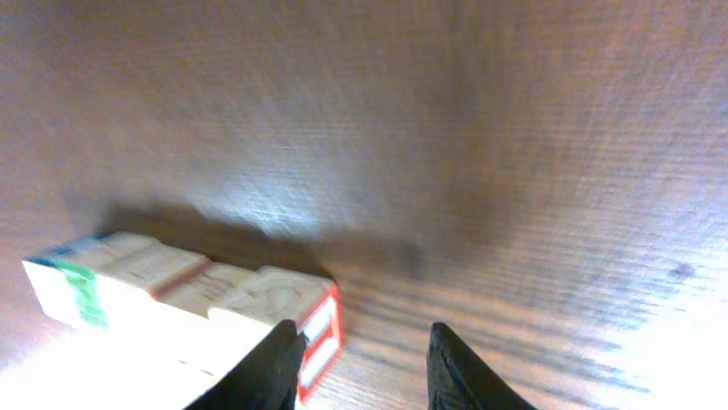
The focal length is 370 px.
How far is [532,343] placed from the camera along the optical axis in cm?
10.6

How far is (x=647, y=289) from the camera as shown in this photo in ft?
0.291

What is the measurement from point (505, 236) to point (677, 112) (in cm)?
4.5

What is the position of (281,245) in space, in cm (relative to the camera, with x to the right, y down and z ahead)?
(-3.0, 1.6, 13.9)

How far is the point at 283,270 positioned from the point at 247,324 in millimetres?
29

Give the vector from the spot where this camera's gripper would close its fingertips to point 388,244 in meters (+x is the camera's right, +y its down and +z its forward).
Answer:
(0.009, -0.022, 0.023)

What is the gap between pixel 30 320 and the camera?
0.287 m

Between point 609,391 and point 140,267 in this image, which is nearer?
point 609,391

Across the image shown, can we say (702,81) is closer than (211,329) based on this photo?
Yes

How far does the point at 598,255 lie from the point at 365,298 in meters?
0.072

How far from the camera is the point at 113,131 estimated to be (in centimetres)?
16.4

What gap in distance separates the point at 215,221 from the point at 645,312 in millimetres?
145

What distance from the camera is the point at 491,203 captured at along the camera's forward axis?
9.9 cm

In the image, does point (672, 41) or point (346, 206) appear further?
point (346, 206)

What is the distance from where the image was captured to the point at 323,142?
0.117m

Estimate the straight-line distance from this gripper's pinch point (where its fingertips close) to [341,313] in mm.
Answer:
42

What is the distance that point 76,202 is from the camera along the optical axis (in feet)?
0.649

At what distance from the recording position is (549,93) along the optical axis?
8.5 cm

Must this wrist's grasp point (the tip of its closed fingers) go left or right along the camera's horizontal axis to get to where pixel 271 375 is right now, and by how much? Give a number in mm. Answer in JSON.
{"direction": "left", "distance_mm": 17}

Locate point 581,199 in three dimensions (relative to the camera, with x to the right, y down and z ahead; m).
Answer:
(0.054, -0.001, 0.089)

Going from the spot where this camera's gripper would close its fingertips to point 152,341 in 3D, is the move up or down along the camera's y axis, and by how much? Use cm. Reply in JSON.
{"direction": "down", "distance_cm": 1.9}

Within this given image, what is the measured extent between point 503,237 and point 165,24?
135 mm

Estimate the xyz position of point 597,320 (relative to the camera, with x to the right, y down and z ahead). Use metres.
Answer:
(0.062, 0.031, 0.096)

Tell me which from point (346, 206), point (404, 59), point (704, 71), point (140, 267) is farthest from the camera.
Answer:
point (140, 267)

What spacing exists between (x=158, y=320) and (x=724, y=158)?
0.170 m

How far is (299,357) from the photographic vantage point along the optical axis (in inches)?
4.10

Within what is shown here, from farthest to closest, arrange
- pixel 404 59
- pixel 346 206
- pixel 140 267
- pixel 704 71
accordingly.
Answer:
pixel 140 267
pixel 346 206
pixel 404 59
pixel 704 71
